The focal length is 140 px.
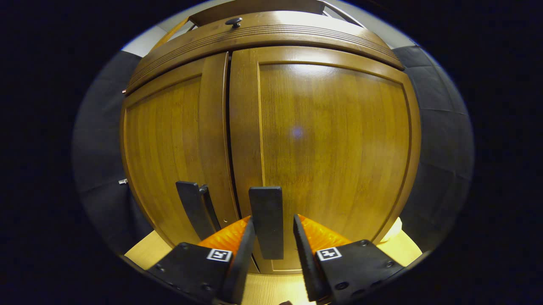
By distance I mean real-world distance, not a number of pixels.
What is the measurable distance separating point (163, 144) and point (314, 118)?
7.50 inches

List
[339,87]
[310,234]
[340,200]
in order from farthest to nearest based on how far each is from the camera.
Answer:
[340,200], [339,87], [310,234]

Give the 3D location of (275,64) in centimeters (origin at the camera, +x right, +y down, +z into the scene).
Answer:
(0.3, -10.9, 11.3)

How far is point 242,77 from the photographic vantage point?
115mm

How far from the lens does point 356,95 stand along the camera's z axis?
4.57 inches

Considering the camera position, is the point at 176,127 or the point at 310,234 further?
the point at 176,127

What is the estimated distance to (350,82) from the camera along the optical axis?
0.368ft

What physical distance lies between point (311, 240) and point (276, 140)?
4.23 inches

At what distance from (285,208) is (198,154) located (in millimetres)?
125

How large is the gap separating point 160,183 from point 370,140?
298mm

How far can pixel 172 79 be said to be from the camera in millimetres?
117

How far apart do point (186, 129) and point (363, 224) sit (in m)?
0.297

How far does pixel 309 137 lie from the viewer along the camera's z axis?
131mm

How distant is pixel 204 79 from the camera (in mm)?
115

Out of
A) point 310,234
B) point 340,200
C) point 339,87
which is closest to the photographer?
point 310,234

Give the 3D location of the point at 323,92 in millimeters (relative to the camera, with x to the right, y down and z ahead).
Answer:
(52, -73, 119)

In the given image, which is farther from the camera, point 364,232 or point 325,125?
point 364,232

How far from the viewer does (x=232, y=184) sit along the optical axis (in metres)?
0.144

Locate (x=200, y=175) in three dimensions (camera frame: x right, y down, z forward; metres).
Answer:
(-0.085, 0.026, 0.145)

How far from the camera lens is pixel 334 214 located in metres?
0.152

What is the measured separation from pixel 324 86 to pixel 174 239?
43.1 centimetres

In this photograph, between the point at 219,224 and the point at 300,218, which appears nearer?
the point at 300,218

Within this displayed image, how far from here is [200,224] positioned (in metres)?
0.119
